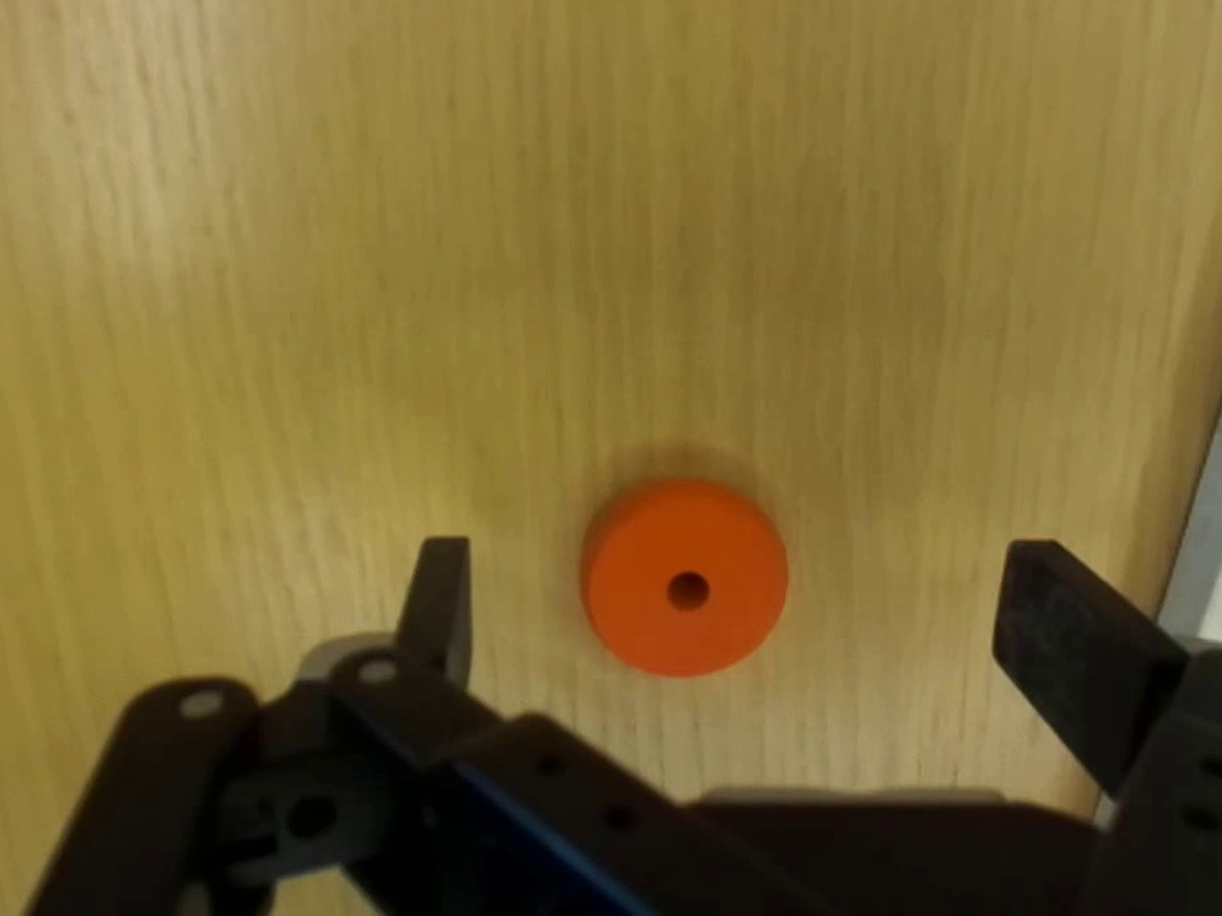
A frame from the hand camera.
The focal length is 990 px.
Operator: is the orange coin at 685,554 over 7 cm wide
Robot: no
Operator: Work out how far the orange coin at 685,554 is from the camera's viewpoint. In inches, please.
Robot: Approximately 6.8 in.
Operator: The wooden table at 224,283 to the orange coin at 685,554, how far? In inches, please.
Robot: It comes to 3.6 in.
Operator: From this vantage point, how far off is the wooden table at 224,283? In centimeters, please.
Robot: 16.9 cm or so.
